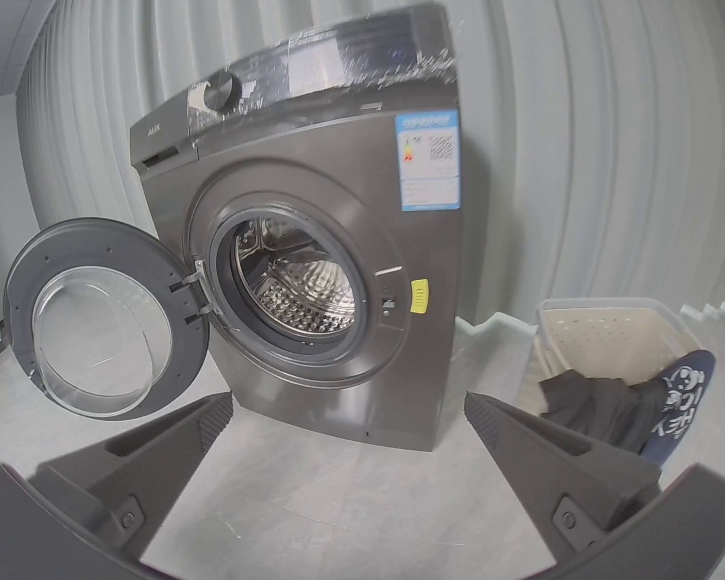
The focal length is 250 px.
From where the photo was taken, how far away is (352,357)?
440 mm

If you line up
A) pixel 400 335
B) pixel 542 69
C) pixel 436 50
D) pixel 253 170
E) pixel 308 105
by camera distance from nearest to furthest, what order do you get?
pixel 436 50 → pixel 308 105 → pixel 253 170 → pixel 400 335 → pixel 542 69

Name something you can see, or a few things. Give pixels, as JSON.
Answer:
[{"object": "black clothes", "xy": [598, 407]}]

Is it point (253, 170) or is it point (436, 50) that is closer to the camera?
point (436, 50)

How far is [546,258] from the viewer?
0.763 m

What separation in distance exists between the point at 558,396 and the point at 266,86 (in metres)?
0.615

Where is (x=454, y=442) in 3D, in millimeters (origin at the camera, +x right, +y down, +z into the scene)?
(243, 401, 597)

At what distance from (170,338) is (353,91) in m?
0.535

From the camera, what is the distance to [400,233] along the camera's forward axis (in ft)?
1.012

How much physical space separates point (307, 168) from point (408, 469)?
0.674 metres

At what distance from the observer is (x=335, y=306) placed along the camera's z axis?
2.077 ft

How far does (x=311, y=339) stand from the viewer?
53.4 centimetres

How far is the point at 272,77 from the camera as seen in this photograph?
233 millimetres

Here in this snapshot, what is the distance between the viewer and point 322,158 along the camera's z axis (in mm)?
279

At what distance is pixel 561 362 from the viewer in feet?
1.186

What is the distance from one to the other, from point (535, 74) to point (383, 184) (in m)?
0.753

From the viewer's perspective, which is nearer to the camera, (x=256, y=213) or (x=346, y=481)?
(x=256, y=213)

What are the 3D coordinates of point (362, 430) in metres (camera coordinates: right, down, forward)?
(0.003, 0.341, 0.575)
